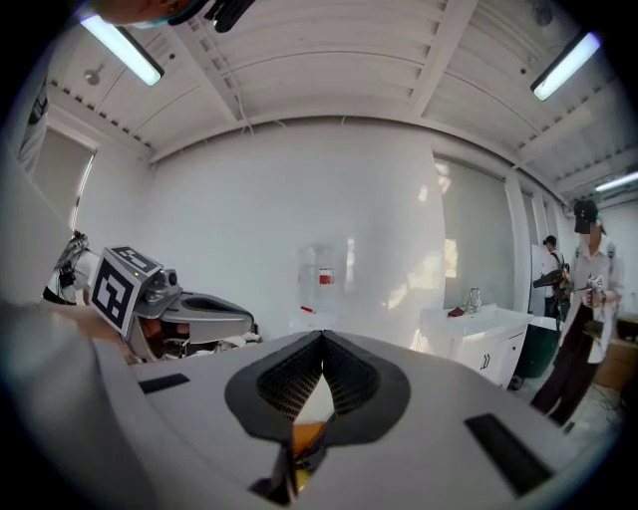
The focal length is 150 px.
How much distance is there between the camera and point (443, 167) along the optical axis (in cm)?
130.7

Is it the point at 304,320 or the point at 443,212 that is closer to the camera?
the point at 304,320

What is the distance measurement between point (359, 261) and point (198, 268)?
1530 millimetres

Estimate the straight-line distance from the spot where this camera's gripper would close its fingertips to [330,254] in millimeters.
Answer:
911

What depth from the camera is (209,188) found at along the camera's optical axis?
4.331ft

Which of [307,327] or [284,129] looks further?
[284,129]

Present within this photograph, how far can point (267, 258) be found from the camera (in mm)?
1210

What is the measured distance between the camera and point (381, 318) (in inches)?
43.94

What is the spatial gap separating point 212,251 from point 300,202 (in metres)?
0.954

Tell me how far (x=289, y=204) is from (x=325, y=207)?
0.309 m

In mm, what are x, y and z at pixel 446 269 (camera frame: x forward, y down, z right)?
(1181, 138, 1170)

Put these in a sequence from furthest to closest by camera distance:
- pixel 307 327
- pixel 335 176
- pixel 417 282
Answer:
pixel 335 176 > pixel 417 282 > pixel 307 327

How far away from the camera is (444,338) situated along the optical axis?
77.2 cm

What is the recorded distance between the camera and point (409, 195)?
3.885 feet

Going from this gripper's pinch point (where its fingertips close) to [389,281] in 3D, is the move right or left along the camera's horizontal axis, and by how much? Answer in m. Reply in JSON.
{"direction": "right", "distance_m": 0.547}

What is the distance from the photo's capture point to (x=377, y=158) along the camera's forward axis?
1.226 meters

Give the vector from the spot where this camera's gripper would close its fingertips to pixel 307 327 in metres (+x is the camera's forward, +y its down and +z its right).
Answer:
(0.748, 0.385, -0.079)

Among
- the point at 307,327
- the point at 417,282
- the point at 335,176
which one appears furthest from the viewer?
the point at 335,176

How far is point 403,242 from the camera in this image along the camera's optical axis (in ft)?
3.792

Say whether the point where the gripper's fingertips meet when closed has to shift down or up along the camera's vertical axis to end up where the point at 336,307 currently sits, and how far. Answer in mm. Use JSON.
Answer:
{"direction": "down", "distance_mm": 362}

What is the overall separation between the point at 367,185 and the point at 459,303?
1444 millimetres

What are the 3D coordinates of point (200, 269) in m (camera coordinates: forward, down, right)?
(1.256, 0.145, -1.199)

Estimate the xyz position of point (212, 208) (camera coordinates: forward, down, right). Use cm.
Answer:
(129.3, -46.7, -110.1)

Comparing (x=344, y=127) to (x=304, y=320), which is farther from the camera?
(x=344, y=127)

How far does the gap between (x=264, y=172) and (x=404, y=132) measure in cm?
152.1

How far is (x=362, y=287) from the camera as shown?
114.7cm

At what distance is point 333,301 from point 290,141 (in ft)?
5.055
